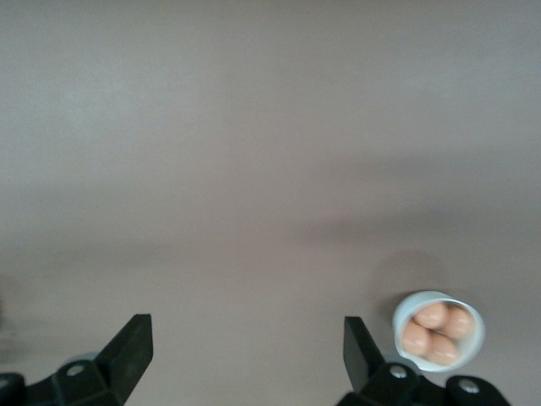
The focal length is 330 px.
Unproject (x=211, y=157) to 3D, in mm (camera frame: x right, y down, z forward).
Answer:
(-82, -63, 442)

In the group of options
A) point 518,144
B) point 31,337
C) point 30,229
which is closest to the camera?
point 518,144

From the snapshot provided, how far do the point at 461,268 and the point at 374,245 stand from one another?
13.7 cm

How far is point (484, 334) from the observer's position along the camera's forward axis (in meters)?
0.51

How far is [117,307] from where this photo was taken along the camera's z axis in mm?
497

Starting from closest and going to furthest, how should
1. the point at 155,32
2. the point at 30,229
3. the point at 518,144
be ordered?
the point at 155,32, the point at 518,144, the point at 30,229

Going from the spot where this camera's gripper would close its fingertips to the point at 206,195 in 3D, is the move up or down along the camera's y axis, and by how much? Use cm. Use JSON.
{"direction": "up", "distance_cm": 7.2}

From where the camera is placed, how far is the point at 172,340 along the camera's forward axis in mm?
511

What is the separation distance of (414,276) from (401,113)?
23.6cm

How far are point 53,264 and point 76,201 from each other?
107 mm

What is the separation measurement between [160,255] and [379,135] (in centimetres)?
35.1

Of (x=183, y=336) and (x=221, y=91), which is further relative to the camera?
(x=183, y=336)

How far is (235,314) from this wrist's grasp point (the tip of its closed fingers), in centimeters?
35.6

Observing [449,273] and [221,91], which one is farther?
[449,273]

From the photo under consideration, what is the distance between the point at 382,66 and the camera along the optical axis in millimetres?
414

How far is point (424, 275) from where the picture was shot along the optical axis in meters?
0.48

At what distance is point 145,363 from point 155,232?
1.131ft

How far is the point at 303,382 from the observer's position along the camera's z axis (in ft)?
1.73

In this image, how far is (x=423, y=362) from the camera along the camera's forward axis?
0.47 metres

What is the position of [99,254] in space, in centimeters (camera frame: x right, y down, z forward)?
(-25.4, 7.3, 47.6)

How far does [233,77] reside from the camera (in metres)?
0.42

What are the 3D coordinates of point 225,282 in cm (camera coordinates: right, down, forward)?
(-7.0, 11.7, 48.7)

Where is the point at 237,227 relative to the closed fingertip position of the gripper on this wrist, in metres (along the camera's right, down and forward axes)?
(-0.040, -0.027, 0.302)

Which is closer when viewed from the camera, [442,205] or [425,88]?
[425,88]

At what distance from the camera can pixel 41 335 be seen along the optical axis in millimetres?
509

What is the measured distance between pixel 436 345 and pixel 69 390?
48.6 centimetres

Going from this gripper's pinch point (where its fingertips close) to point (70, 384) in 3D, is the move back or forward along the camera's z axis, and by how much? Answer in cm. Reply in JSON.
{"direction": "back", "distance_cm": 6.5}
